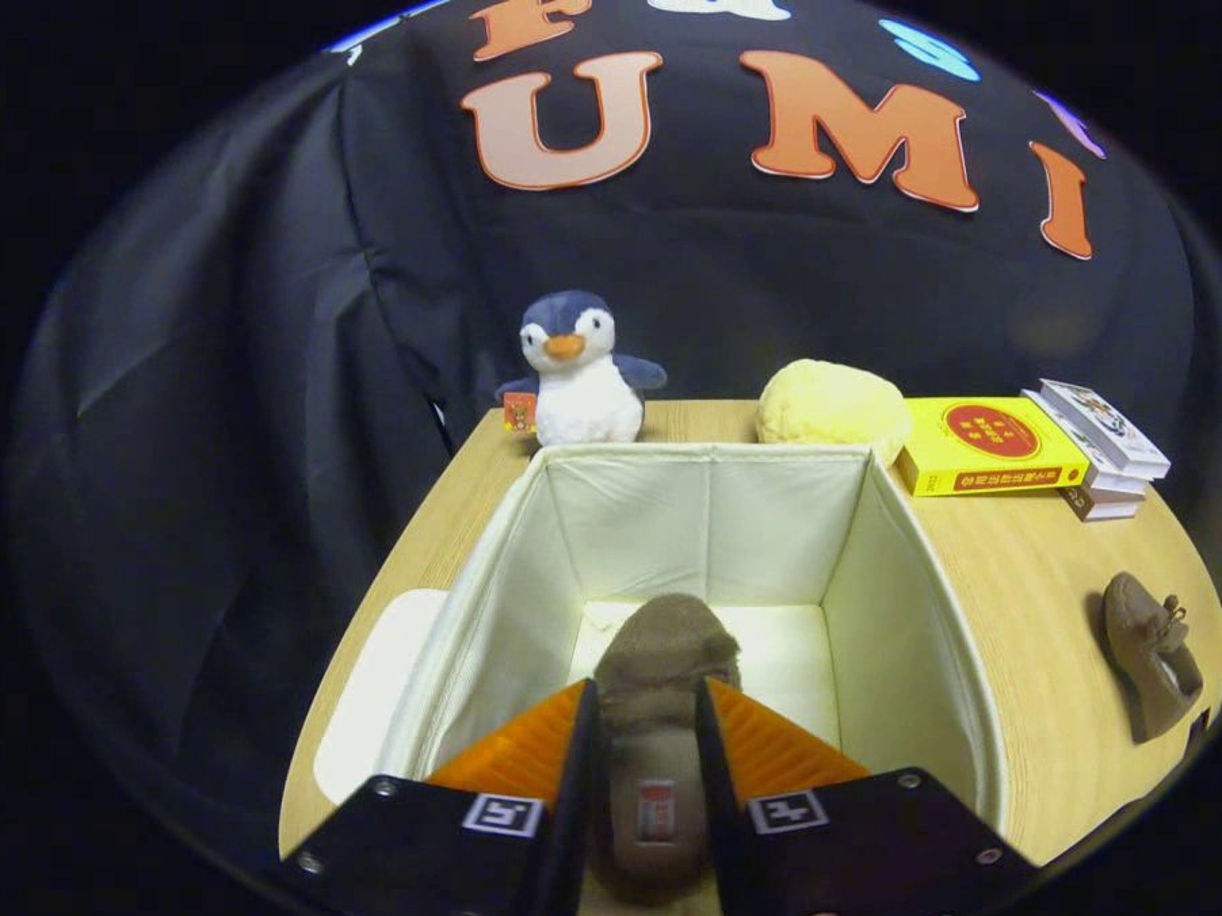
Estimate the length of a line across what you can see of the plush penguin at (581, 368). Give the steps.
True span: about 11.9 cm
Edges: (536, 374), (647, 360)
Span in pixels = sqrt((647 - 536)^2 + (374 - 360)^2) = 112 px
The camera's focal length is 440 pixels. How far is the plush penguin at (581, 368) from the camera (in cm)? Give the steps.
Distance from the camera = focal length * true span / span in pixels = 440 * 11.9 / 112 = 46.8 cm
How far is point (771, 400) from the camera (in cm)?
46.1
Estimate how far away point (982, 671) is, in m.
0.11
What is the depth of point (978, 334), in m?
0.54
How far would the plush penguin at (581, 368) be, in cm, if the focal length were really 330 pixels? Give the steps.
Distance from the camera = focal length * true span / span in pixels = 330 * 11.9 / 112 = 35.1 cm
